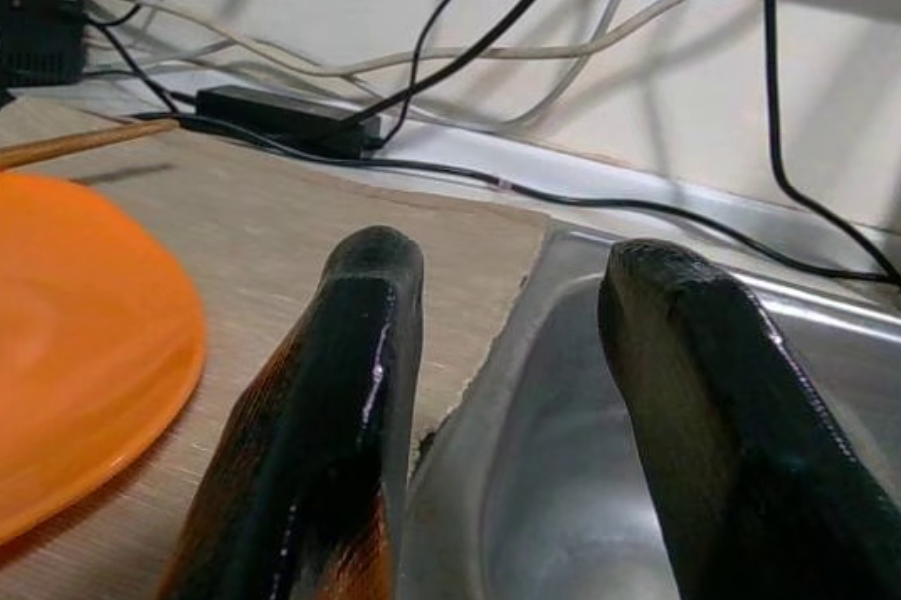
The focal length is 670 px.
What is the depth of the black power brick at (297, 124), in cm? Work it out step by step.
True span ~ 14.4 cm
Opposite edges: (195, 101), (375, 142)
Apparent span = sqrt((375 - 195)**2 + (142 - 101)**2) = 185 px
Depth = focal length * true span / apparent span = 670 * 14.4 / 185 = 52.2 cm
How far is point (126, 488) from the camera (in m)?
0.154
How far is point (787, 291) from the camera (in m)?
0.417
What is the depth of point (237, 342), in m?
0.226
